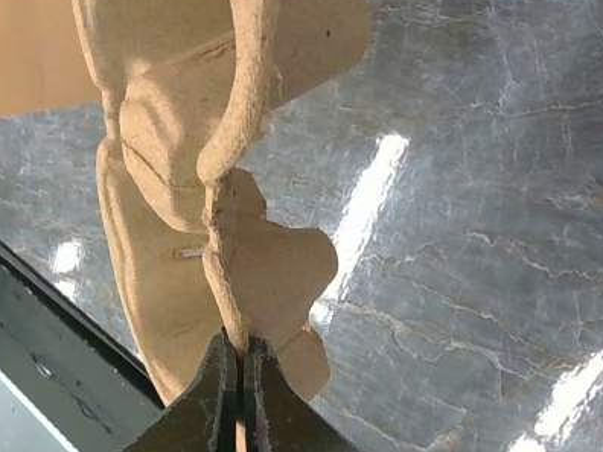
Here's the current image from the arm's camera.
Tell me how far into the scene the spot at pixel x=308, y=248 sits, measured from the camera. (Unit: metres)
Maybe 0.169 metres.

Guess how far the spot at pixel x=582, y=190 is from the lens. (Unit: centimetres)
It's 29.9 centimetres away.

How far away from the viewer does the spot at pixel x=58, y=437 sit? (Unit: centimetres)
56.7 centimetres from the camera.

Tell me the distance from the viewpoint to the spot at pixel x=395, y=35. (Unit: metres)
It's roughly 0.340 metres from the lens.

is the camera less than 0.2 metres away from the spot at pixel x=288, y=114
no

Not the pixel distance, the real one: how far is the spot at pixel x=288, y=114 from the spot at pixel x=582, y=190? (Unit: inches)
Looks like 6.8 inches.

